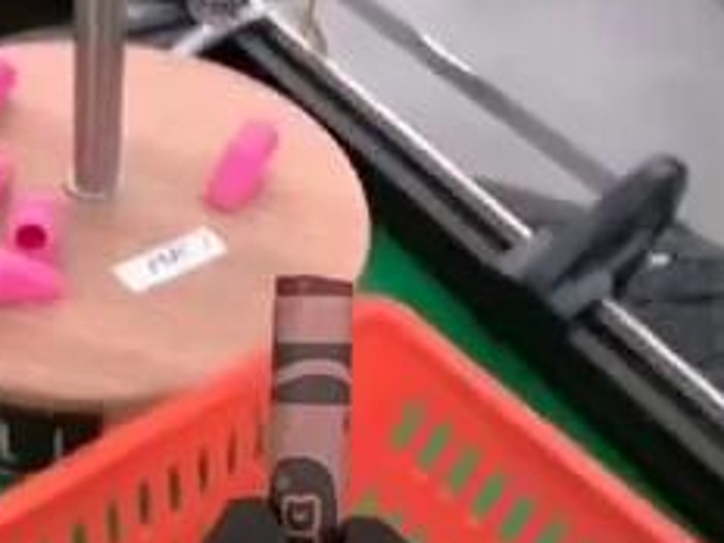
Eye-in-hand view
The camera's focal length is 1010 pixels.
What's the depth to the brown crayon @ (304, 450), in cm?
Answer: 10.2 cm
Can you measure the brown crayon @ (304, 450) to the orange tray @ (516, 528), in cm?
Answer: 10.1 cm
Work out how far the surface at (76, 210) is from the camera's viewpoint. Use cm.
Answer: 23.5 cm
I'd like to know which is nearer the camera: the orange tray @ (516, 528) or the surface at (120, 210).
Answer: the orange tray @ (516, 528)
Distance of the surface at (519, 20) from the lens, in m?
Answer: 2.360 m
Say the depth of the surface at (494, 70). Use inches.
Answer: 85.7 in
